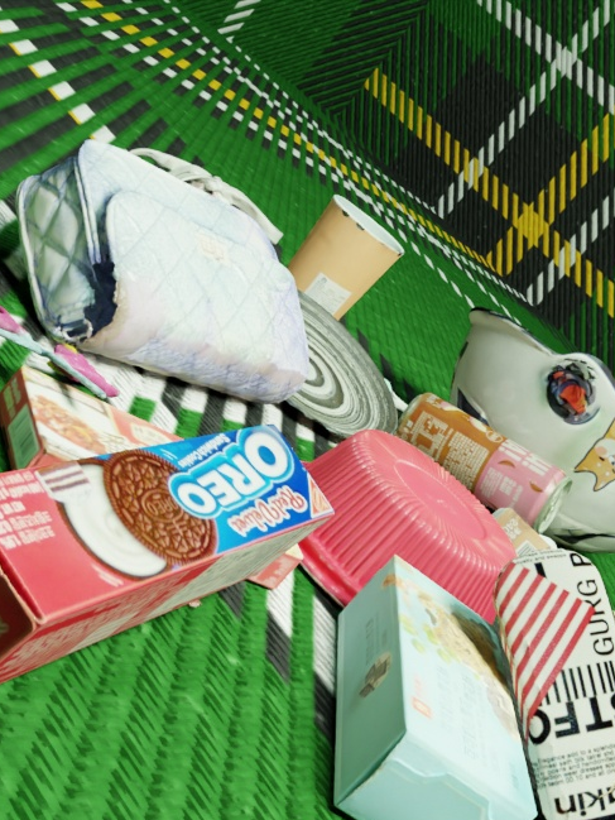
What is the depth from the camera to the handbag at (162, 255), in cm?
74.1
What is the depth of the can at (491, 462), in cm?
96.3
